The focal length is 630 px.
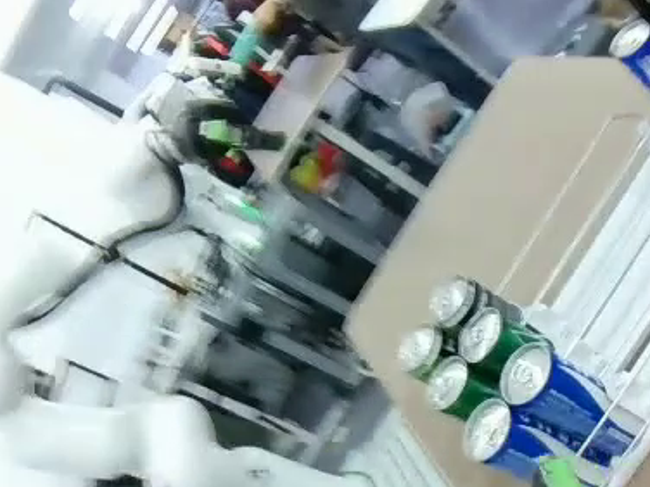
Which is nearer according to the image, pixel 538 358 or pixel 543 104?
pixel 538 358

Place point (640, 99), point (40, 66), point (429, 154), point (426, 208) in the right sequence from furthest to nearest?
point (40, 66), point (429, 154), point (426, 208), point (640, 99)

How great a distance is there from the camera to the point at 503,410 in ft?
1.502

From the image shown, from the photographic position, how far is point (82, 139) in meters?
3.803

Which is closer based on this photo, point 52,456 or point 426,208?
point 52,456

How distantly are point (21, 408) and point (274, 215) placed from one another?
188.7cm

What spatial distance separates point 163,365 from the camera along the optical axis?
101.10 inches

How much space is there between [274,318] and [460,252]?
212.7cm

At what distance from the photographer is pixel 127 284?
10.719 feet

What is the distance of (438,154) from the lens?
92.48 inches

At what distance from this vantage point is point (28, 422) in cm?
80.9

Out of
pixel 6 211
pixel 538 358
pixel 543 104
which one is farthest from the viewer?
pixel 6 211

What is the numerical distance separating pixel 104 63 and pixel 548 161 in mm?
4858

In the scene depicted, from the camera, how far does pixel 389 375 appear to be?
0.908 m

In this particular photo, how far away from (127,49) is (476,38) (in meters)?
2.890

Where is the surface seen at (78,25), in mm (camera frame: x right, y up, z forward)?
(-1862, 1658, 4319)

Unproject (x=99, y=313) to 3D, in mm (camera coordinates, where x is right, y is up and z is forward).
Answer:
(-1202, -345, 3194)

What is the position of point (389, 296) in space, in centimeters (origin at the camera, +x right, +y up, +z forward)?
(10.7, -8.7, 103.7)

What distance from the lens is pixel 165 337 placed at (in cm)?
271.8

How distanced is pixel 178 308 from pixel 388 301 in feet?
6.328

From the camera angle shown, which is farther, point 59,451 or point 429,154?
point 429,154

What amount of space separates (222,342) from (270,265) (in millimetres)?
675

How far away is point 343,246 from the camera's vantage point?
9.719ft
